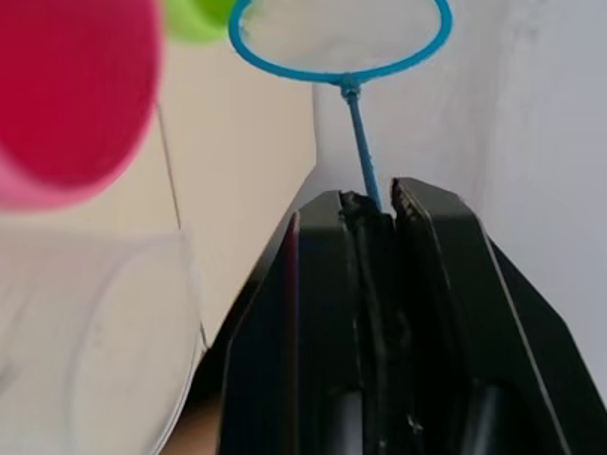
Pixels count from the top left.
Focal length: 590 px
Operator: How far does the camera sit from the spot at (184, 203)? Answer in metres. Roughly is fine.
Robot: About 0.46 m.
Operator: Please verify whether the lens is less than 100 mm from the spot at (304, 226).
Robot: Yes.
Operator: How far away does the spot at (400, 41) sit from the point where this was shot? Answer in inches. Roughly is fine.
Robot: That's 7 in.
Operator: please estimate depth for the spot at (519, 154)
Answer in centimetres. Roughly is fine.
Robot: I'd say 75 cm.
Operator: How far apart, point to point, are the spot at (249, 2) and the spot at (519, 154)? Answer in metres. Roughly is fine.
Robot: I get 0.62 m.
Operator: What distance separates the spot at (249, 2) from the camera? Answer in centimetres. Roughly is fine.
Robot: Maybe 20 cm.
